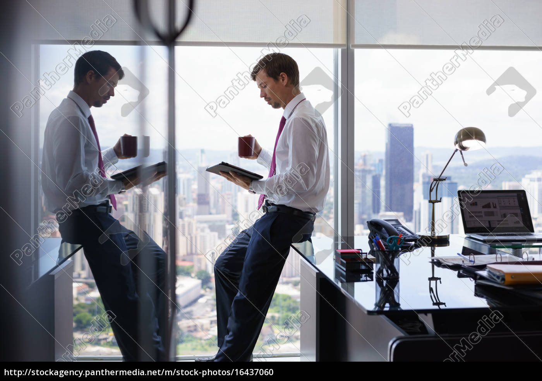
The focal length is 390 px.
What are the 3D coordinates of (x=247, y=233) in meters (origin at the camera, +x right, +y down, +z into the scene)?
(-0.14, 0.26, 2.35)

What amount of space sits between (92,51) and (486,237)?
77.6 inches

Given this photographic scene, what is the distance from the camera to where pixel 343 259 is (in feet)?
4.82

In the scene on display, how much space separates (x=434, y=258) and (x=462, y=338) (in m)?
0.55

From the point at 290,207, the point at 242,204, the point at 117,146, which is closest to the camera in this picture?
the point at 117,146

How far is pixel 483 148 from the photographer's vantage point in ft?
9.46

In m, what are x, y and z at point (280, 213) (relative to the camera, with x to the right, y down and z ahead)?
(0.05, 0.12, 2.09)

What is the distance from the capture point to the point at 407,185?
287cm

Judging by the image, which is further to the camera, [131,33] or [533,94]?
[533,94]

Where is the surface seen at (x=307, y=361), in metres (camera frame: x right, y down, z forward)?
(0.19, 0.89, 2.05)

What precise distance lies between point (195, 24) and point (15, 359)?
91.0 inches

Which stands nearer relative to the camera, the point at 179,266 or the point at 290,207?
the point at 179,266

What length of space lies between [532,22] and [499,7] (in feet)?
0.89

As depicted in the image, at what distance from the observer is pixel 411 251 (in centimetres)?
172

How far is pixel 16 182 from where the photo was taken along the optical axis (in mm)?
749

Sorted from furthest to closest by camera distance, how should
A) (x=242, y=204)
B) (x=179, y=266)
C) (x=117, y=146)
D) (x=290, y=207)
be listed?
1. (x=242, y=204)
2. (x=290, y=207)
3. (x=179, y=266)
4. (x=117, y=146)

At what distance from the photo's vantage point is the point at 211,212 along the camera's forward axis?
2650mm

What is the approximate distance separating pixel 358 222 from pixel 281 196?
945mm

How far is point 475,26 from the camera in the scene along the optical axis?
2762 mm

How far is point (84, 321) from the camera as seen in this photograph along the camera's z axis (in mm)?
748

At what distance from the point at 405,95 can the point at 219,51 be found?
1.33m

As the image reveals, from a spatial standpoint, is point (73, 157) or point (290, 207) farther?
point (290, 207)

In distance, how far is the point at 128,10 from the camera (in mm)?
726
